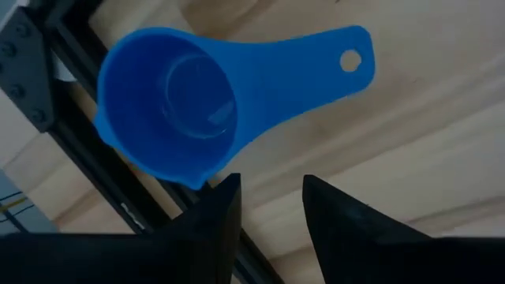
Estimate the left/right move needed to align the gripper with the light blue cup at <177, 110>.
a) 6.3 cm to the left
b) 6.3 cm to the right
a
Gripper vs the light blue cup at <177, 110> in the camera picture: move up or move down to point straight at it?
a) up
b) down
a
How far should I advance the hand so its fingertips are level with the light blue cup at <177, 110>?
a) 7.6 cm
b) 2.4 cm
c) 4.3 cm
a
